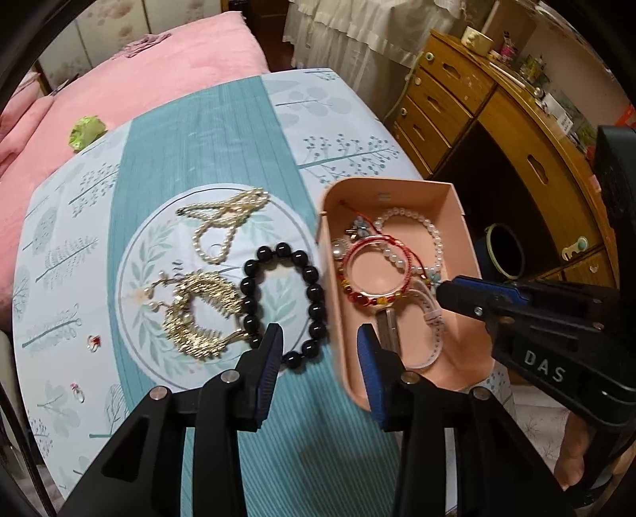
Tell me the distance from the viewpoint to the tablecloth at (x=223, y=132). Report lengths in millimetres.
~255 millimetres

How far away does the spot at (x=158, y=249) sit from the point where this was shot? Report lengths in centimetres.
~20.1 centimetres

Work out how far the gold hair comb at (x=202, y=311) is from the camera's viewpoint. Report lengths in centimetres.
~18.7 centimetres

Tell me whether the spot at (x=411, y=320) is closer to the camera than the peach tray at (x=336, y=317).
No

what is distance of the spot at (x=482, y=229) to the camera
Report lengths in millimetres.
~989 millimetres

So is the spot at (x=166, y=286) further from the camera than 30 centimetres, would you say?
No

